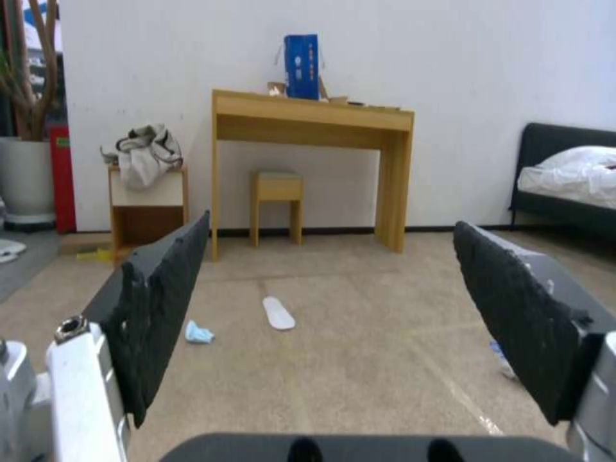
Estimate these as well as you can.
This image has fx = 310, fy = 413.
Less than 1 m between the lens and the spot at (62,52)?
No

How far away does the spot at (147,38) sit from the point where this was shot (meters)? Number only.
2.05

Compare the depth of the spot at (14,266) and the spot at (446,387); which is closer to the camera?
spot at (446,387)

